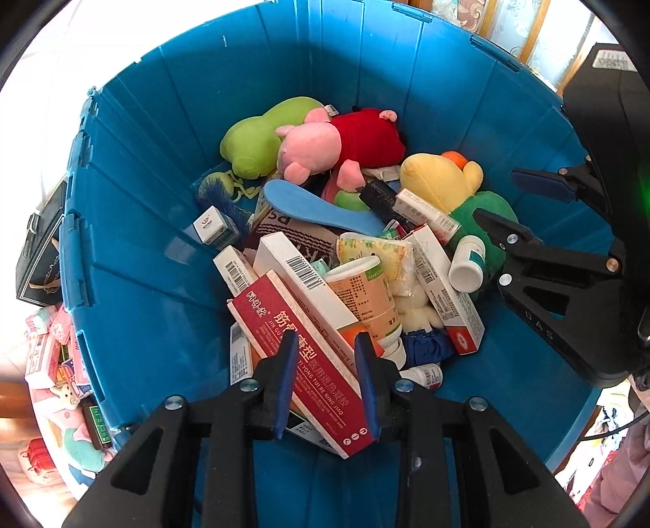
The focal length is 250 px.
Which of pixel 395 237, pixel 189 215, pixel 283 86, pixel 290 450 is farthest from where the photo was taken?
pixel 283 86

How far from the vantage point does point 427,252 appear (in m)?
0.21

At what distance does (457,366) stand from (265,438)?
221mm

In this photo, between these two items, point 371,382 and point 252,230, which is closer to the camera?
point 371,382

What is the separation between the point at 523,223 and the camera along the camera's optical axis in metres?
0.24

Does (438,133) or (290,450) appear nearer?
(290,450)

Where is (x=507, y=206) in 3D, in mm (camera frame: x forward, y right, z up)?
(228, 215, 80)

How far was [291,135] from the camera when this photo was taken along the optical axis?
0.970ft

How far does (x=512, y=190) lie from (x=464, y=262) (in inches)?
5.68

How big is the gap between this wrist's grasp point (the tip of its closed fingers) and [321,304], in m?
0.05

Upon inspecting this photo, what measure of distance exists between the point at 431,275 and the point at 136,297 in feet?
0.75

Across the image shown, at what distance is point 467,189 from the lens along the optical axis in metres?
0.24

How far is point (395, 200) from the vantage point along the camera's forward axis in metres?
0.28

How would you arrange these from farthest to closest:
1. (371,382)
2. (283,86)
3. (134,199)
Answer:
(283,86) > (134,199) > (371,382)

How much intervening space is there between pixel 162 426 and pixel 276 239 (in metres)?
0.17

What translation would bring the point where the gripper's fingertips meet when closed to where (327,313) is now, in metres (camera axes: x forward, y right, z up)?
(0.050, 0.003, 0.006)

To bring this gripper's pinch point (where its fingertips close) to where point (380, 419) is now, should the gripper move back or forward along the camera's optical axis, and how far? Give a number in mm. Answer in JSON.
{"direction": "back", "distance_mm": 64}

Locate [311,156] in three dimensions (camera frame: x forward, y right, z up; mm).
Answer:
(302, -17, 156)

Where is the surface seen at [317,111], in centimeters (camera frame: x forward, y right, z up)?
(35.2, -1.1, 27.2)

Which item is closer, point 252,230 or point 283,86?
point 252,230

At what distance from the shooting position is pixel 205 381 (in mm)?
125

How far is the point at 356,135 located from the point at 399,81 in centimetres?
10.8

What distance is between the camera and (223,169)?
41.4cm

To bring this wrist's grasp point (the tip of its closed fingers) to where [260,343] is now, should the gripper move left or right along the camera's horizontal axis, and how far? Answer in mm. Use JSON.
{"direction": "left", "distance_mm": 44}

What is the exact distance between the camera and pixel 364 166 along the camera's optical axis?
1.110 ft

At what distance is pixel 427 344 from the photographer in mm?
218

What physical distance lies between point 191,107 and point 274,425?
0.45 m
